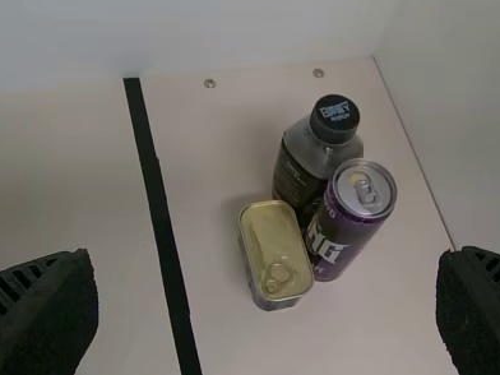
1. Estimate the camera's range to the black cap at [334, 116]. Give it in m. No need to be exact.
Somewhere near 0.41m.
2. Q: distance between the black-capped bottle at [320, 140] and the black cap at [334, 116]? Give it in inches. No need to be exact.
Around 1in.
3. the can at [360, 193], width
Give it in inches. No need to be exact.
Something like 2in.
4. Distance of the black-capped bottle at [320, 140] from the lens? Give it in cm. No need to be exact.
The depth is 42cm.
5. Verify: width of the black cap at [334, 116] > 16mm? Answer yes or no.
Yes
